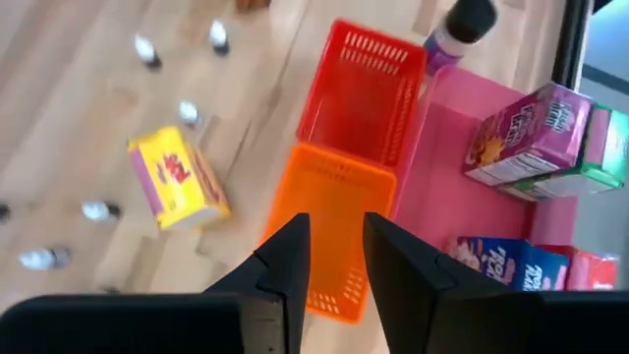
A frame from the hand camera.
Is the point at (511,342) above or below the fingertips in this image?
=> Below
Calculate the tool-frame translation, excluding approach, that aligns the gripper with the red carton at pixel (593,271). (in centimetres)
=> Right by 21.6 cm / down by 10.7 cm
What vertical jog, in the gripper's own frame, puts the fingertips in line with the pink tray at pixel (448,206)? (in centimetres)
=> Down by 11.6 cm
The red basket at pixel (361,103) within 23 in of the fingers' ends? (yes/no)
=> Yes
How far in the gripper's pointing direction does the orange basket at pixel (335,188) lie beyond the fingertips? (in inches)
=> 9.9 in
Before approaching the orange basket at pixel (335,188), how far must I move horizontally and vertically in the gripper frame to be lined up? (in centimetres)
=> Right by 1.5 cm / down by 9.0 cm
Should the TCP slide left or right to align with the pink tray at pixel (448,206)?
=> Right
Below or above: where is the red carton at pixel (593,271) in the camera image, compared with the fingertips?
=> Below
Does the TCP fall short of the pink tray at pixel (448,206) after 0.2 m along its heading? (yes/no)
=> Yes
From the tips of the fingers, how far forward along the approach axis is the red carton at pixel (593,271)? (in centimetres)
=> 11.8 cm
